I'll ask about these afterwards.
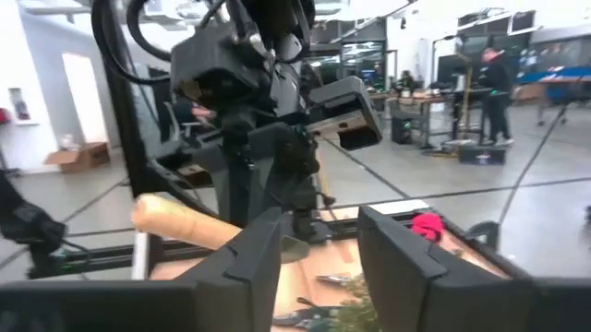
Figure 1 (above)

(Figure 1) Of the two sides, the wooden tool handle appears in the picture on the left.
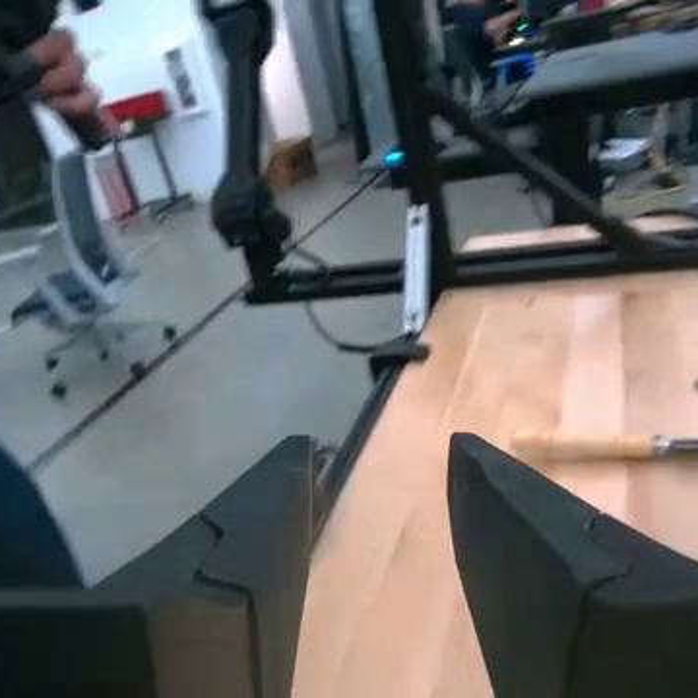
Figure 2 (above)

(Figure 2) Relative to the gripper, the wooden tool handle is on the right.
